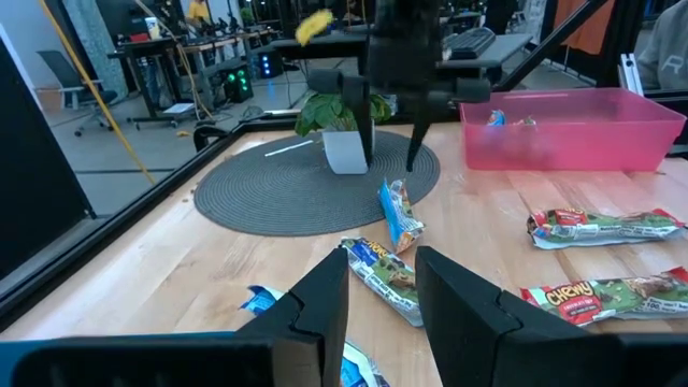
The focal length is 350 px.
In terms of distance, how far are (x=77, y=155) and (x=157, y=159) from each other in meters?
0.984

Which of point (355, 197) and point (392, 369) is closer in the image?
point (392, 369)

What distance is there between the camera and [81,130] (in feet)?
11.853

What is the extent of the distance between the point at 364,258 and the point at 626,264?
232 millimetres

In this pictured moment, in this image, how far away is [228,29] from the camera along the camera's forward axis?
387.0cm

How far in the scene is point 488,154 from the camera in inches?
18.96

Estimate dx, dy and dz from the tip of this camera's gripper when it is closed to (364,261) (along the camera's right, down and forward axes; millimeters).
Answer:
(7, 42, 220)

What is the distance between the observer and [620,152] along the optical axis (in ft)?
1.447

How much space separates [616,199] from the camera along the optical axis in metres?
0.402

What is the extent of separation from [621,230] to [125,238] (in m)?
0.547

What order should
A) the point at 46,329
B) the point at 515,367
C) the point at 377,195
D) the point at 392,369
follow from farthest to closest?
the point at 377,195, the point at 46,329, the point at 392,369, the point at 515,367

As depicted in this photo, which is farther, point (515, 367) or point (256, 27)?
point (256, 27)

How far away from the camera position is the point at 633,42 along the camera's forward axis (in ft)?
1.986

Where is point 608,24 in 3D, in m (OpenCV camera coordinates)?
(0.466, -0.308, 0.613)

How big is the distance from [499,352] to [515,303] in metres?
0.013

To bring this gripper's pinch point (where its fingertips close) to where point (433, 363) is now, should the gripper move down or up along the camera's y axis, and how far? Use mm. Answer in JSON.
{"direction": "down", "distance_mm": 97}

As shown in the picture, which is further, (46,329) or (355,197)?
(355,197)

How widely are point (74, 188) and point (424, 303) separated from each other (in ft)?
8.384

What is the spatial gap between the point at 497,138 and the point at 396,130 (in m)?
0.239

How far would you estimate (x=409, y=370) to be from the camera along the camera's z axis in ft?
0.786

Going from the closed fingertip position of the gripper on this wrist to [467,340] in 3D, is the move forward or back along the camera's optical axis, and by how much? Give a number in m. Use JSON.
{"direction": "back", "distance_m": 0.038}

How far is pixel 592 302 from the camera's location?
9.59 inches

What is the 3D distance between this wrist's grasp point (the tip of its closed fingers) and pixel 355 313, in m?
0.195

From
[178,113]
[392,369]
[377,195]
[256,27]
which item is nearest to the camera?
[392,369]

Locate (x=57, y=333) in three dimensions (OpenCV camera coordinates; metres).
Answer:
(-0.254, 0.120, 0.301)

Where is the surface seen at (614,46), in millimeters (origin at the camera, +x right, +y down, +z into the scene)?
(476, -268, 613)

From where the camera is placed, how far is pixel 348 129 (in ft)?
1.580
